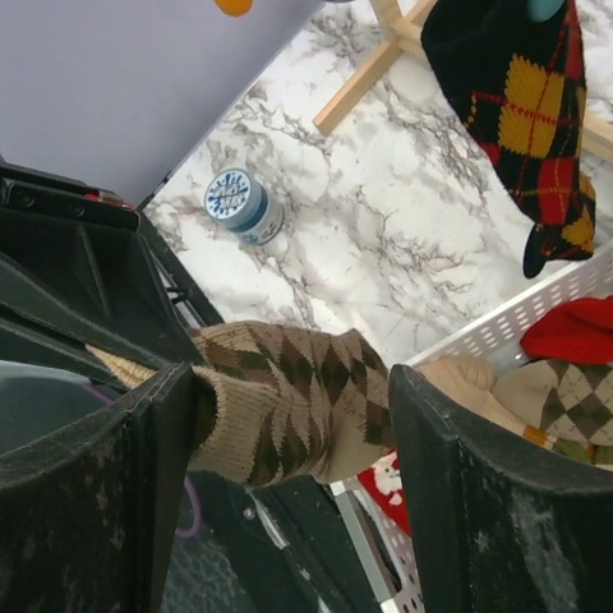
To reach the tan argyle sock located at (300, 395), the red Santa sock located at (588, 331) would have to move horizontally in the image, toward the left.
the tan argyle sock located at (300, 395) is the destination; in depth from the camera, the red Santa sock located at (588, 331) goes closer
